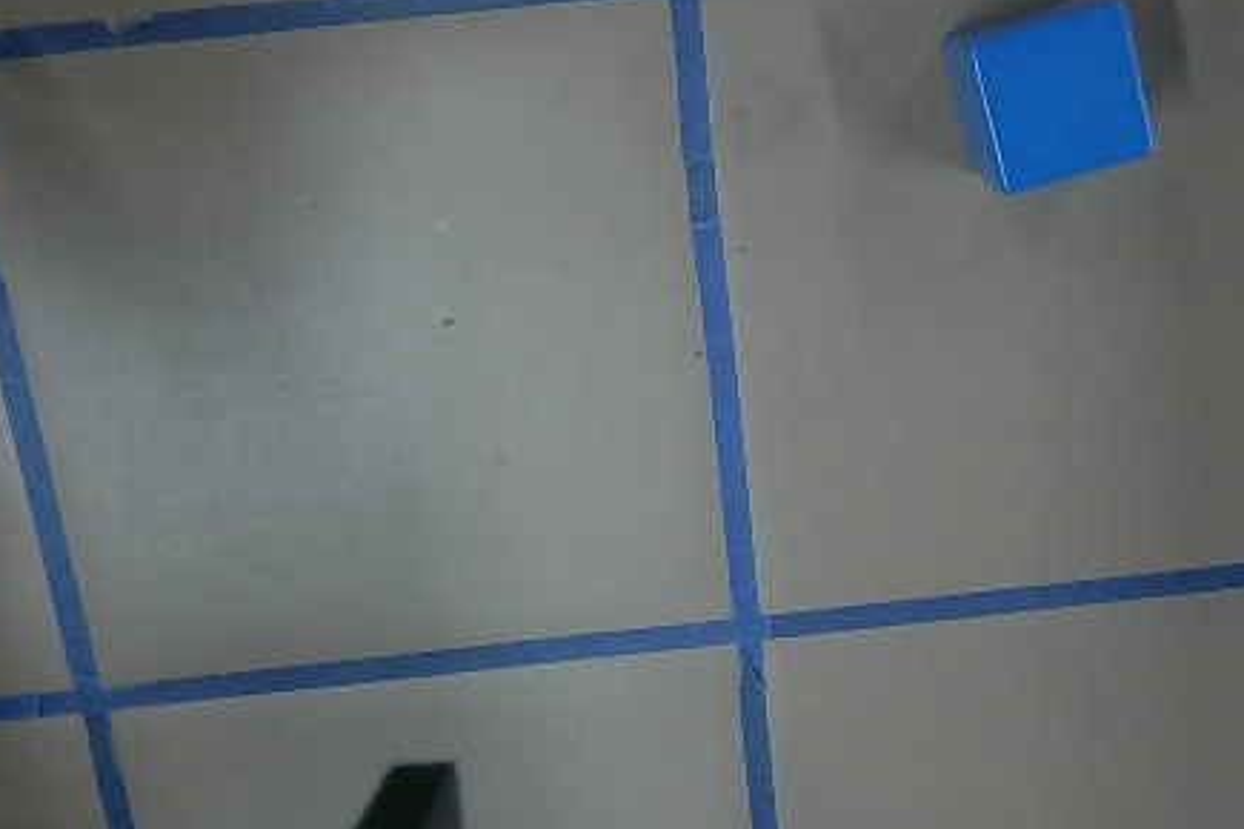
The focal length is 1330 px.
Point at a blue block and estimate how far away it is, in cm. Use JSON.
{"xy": [1048, 84], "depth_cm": 40.4}
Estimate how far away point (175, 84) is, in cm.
44.2
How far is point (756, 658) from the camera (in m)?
0.50
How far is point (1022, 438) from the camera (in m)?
0.48
